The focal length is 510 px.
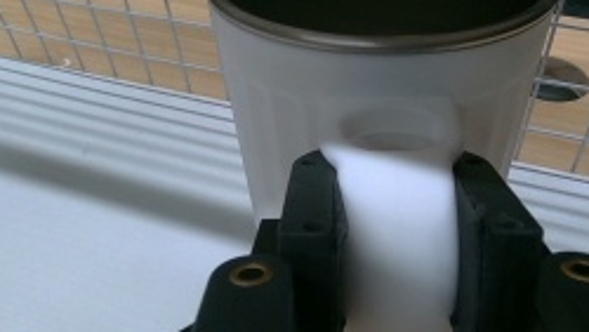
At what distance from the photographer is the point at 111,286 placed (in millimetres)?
205

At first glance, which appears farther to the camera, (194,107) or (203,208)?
(194,107)

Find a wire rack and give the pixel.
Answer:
[12, 189]

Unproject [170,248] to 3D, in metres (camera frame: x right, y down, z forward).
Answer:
(-0.049, 0.033, 0.215)

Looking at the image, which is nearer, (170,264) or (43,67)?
(170,264)

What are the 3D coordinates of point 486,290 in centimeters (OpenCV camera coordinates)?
(2.7, 1.8, 7.1)

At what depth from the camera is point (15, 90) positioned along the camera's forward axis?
30.6 centimetres

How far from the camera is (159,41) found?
0.360 m

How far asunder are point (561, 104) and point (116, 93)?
0.829 ft

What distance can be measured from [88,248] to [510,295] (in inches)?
7.39

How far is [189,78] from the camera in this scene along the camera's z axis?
31.9cm

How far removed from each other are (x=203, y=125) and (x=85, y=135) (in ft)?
0.196

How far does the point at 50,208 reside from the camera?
0.237 metres

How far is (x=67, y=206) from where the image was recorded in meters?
0.237

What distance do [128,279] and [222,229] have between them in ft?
0.132

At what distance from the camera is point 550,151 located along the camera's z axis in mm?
252

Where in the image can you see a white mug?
(385, 71)

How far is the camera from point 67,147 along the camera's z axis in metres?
0.265

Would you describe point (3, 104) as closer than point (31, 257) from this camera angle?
No
